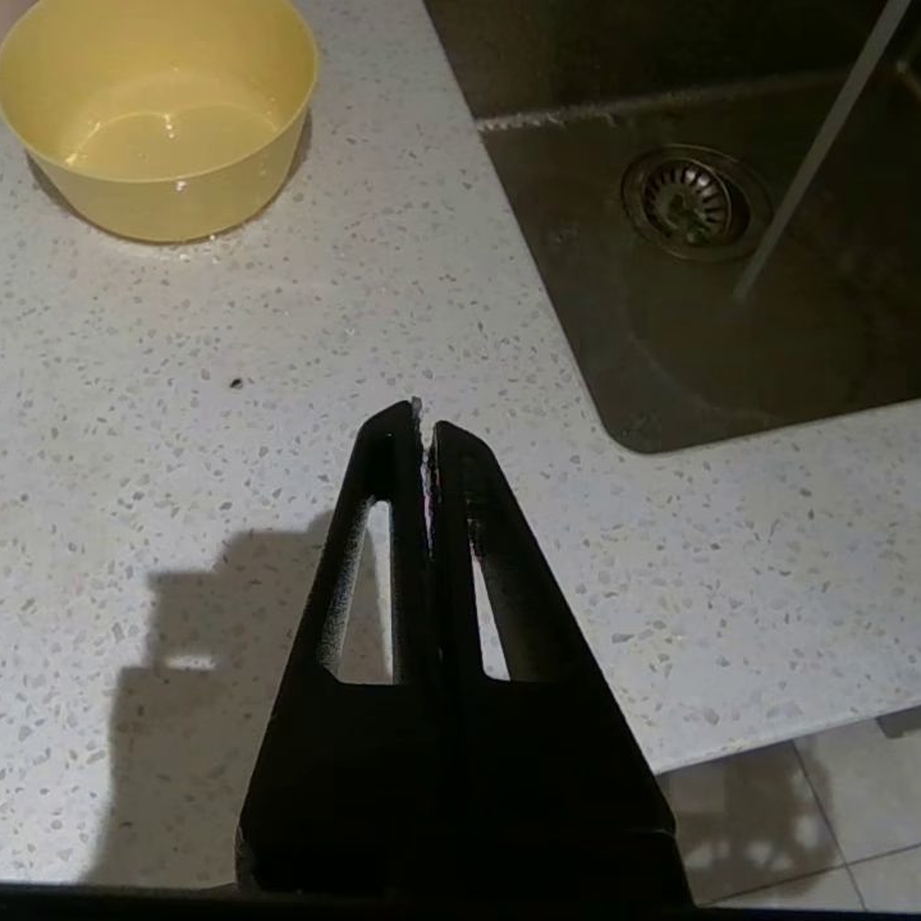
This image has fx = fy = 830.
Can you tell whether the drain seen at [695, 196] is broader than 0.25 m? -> no
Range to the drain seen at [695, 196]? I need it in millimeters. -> about 618 mm
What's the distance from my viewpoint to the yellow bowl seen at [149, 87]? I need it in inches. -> about 13.7 in
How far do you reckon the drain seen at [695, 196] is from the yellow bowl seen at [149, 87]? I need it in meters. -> about 0.442 m
